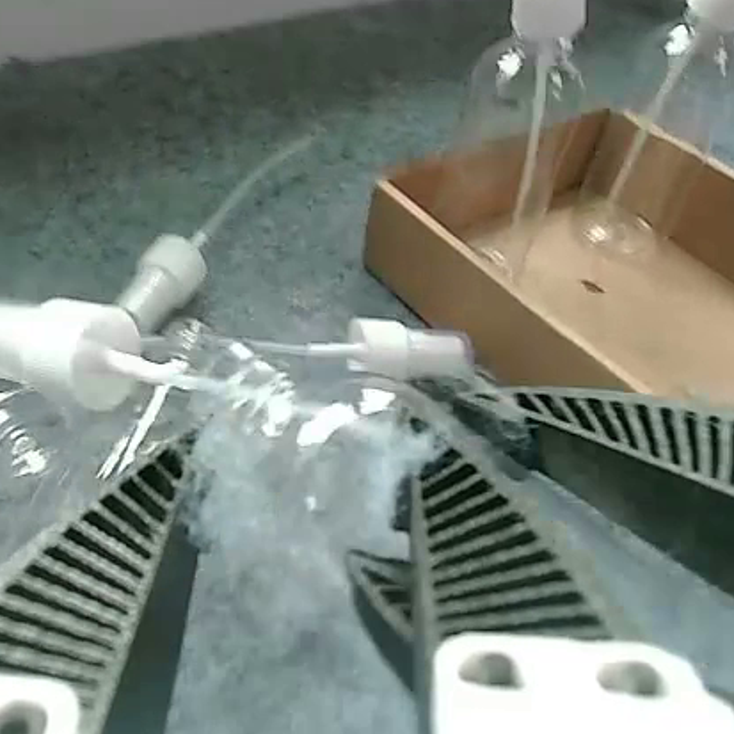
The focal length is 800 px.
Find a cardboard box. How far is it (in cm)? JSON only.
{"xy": [713, 317], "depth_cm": 34.5}
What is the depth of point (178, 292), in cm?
30.9
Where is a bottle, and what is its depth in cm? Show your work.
Pixel: (525, 86)
Edges: (476, 64), (582, 98)
Size in pixels = √((582 − 476)² + (98 − 64)²) = 111 px
True size ≈ 4.0 cm
Distance from the camera = focal length × true size ÷ size in pixels = 800 × 4.0 ÷ 111 = 28.8 cm
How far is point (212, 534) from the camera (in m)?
0.105
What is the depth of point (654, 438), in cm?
13.4
